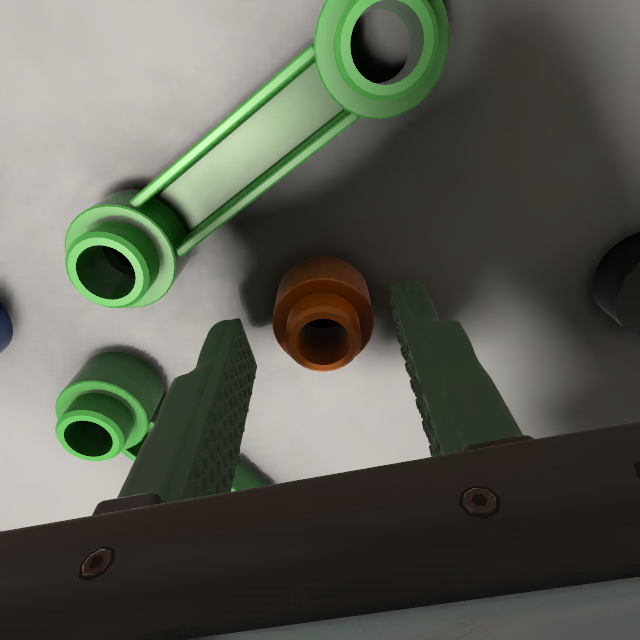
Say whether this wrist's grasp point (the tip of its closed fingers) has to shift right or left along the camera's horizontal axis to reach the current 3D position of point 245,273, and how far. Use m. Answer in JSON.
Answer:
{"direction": "left", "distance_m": 0.027}

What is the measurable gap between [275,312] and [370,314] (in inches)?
1.23

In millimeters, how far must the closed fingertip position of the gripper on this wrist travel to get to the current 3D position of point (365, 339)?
16

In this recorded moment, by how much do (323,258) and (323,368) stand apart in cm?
3.9

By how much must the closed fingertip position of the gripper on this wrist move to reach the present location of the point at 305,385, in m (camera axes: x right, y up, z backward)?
(-0.006, -0.025, -0.038)

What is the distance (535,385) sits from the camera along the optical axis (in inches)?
7.48

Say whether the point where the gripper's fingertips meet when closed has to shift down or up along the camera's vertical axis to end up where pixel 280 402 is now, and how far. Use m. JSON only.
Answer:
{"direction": "down", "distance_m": 0.032}

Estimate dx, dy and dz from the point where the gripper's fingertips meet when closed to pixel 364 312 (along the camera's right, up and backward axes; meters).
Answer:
(0.015, 0.005, 0.001)

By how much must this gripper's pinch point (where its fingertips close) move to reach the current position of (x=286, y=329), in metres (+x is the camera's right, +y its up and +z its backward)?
(-0.011, -0.001, 0.007)

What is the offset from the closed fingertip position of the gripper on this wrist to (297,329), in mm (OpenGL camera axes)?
(-7, -1, 11)

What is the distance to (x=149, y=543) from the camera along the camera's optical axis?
2.45 inches

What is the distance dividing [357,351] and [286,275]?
0.039m

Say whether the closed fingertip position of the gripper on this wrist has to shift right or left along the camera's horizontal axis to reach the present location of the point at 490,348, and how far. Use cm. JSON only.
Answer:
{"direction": "right", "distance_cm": 6.7}

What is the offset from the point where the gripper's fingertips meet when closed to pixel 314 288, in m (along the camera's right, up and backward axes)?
(-0.002, 0.012, 0.005)

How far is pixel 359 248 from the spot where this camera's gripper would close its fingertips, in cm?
3.2

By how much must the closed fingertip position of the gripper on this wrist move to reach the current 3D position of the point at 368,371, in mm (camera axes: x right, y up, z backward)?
(20, -18, -34)

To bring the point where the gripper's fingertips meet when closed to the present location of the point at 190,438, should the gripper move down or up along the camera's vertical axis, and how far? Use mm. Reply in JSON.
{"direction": "down", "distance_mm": 24}

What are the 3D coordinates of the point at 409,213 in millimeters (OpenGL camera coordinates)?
(30, 36, -156)

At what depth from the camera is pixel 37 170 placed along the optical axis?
15.0 cm

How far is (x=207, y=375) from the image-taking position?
12.1cm
